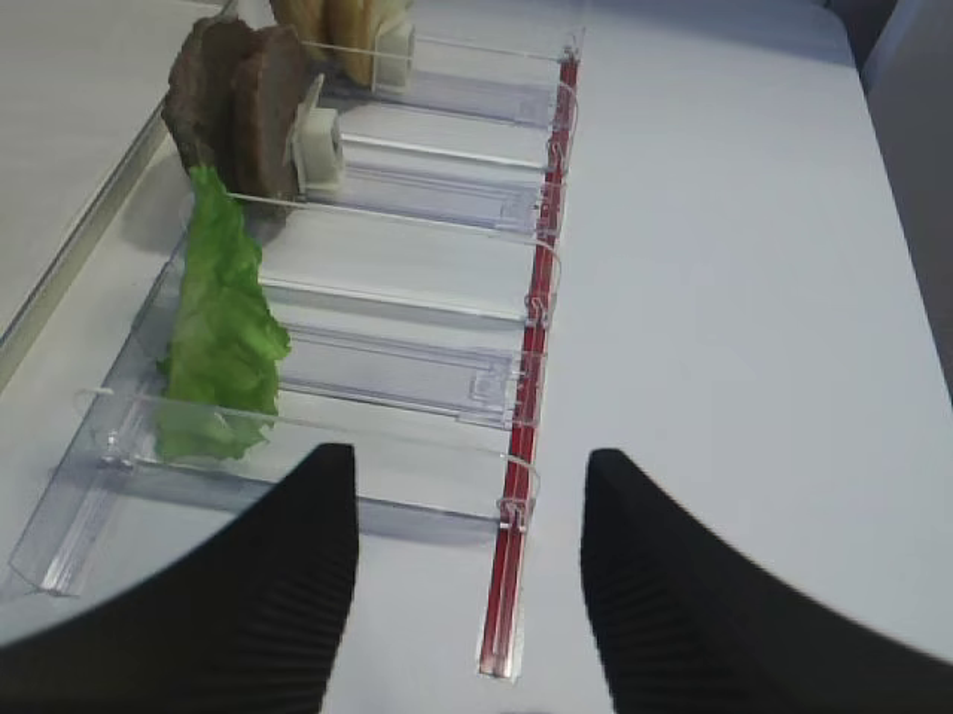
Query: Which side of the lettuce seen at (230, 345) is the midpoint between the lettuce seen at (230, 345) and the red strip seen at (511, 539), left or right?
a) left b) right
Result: b) right
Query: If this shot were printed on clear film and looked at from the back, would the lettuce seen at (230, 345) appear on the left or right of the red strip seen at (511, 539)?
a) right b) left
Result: a) right
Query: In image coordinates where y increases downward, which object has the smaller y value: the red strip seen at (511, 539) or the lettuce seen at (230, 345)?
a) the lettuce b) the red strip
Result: a) the lettuce
